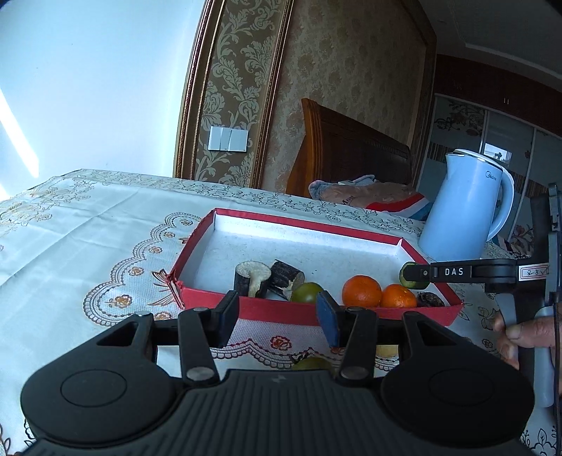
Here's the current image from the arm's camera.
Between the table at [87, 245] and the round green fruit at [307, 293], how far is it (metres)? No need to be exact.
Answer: roughly 0.28 metres
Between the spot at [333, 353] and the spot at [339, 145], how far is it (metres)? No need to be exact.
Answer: roughly 1.37 metres
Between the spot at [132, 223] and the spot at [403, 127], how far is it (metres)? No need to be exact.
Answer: roughly 2.66 metres
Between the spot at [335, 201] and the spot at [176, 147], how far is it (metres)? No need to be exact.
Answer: roughly 0.71 metres
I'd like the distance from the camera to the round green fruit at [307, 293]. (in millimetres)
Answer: About 239 millimetres.
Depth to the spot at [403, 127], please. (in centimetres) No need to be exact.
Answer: About 229 centimetres.
